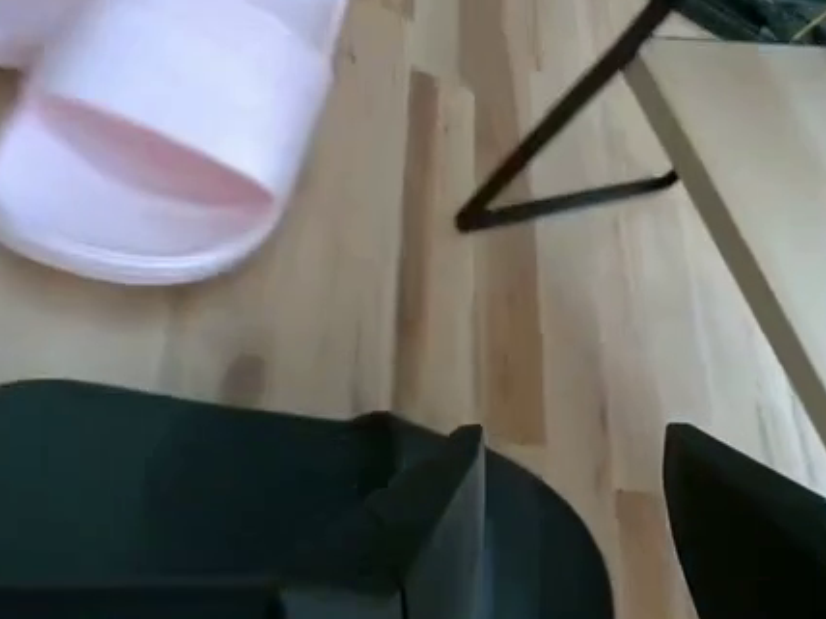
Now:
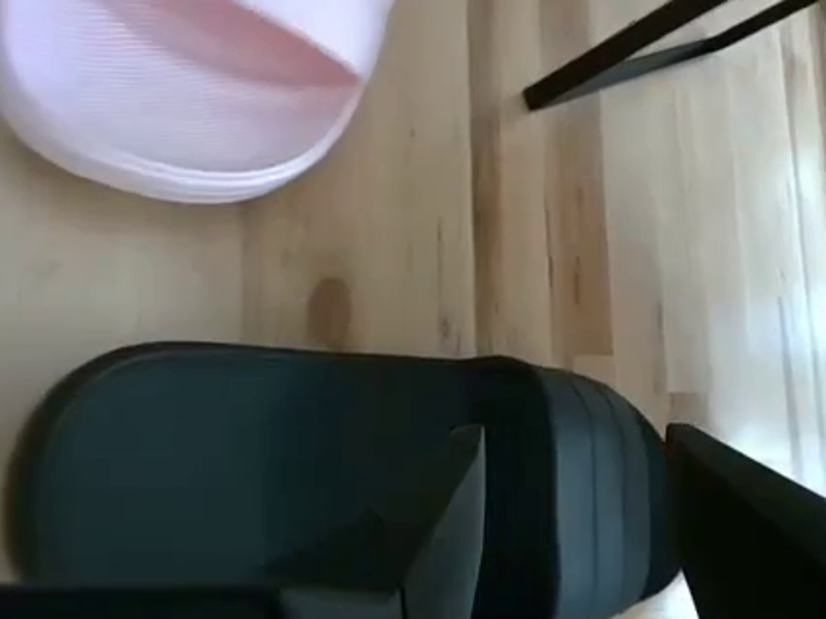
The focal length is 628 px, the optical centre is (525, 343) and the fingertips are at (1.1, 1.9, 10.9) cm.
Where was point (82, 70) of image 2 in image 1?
[47, 187]
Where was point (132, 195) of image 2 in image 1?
[74, 276]
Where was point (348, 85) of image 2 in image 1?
[264, 202]
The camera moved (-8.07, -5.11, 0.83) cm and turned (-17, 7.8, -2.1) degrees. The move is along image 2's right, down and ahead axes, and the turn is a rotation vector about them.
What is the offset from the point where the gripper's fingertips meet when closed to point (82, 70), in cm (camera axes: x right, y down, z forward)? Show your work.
In image 1: (47, 187)
Lens distortion: small
Corrected for the turn = (47, 187) rotated by (17, -7.8, 2.1) degrees = (-183, -100)
Shift in x = -183 - 82 = -265 px
Pixels from centre = -183 - 525 = -708 px
Depth = (focal length * move right - pixels from centre * move ahead) / shift = (628 * (-8.07) - (-708) * 0.83) / (-265) = (-5067.96 - (-587.64)) / (-265) = -4480.32 / (-265) = 16.9 cm
Right of the camera ~ -12.1 cm
Down from the camera ~ -7.5 cm
From the fingertips = (right, down, depth) - fingertips = (-12.1, -7.5, 16.9) - (1.1, 1.9, 10.9) = (-13.2, -9.4, 6.0) cm
Would closing now pinch that exact spot? no
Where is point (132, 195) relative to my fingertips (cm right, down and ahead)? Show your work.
In image 1: (74, 276)
Lens distortion: small
Corrected for the turn = (74, 276) rotated by (17, -7.8, 2.1) degrees = (-116, 30)
Shift in x = -116 - 132 = -248 px
Pixels from centre = -116 - 525 = -641 px
Depth = (focal length * move right - pixels from centre * move ahead) / shift = (628 * (-8.07) - (-641) * 0.83) / (-248) = (-5067.96 - (-532.03)) / (-248) = -4535.93 / (-248) = 18.3 cm
Right of the camera ~ -11.6 cm
Down from the camera ~ -4.4 cm
From the fingertips = (right, down, depth) - fingertips = (-11.6, -4.4, 18.3) - (1.1, 1.9, 10.9) = (-12.7, -6.3, 7.4) cm
Would closing now pinch that exact spot? no
